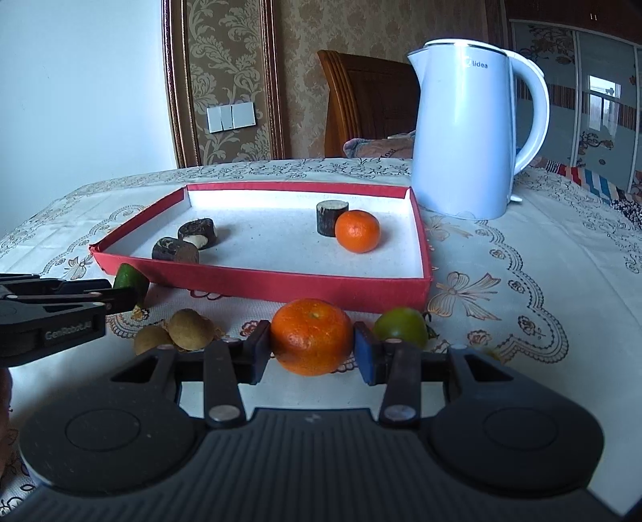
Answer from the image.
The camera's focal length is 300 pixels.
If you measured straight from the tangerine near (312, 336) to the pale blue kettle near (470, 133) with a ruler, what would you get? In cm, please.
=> They're about 32.0 cm apart.
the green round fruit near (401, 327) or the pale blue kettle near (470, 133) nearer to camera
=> The closer one is the green round fruit.
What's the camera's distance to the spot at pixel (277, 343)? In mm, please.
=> Close to 124 mm.
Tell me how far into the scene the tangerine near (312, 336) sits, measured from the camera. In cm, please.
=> 12.1 cm or so.
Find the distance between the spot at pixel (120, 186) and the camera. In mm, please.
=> About 608 mm.
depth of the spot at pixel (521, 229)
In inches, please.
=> Maybe 12.1 in.
